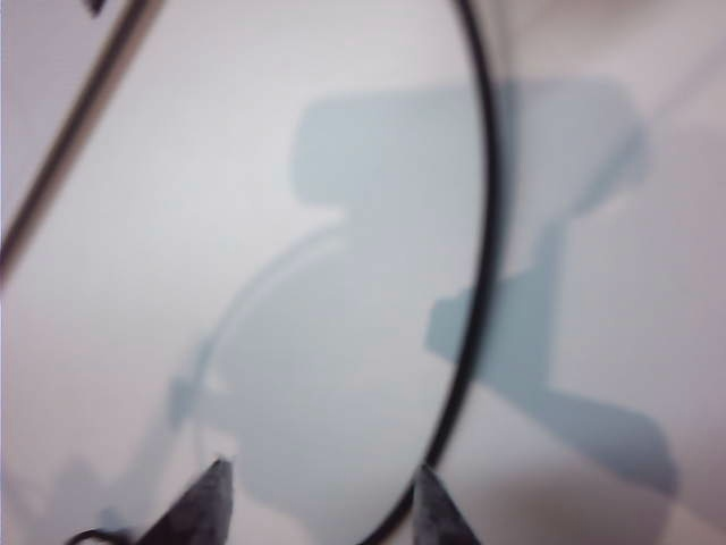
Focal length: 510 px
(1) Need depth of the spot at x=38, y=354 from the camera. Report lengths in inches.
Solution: approximately 9.9 in
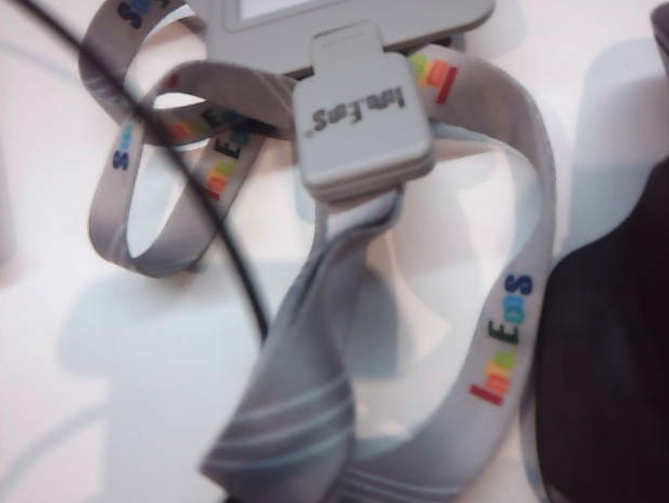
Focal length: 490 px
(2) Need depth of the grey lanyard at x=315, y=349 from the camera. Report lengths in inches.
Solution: approximately 3.4 in
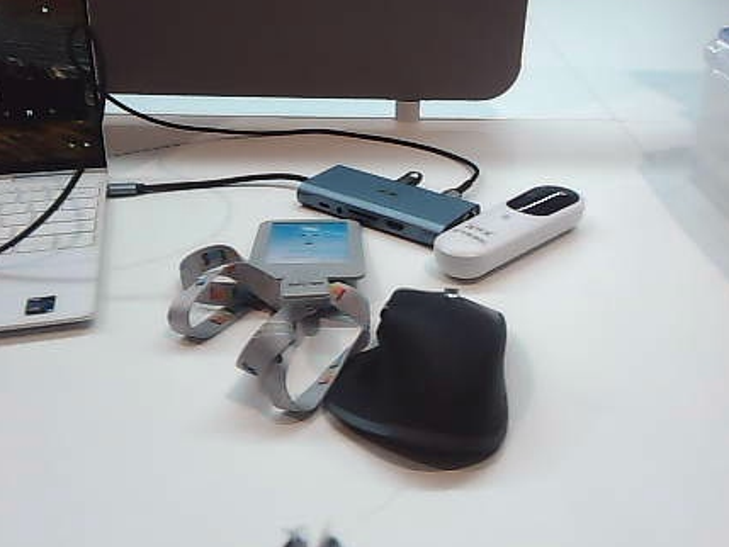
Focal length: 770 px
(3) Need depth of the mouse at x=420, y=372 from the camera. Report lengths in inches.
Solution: approximately 12.8 in
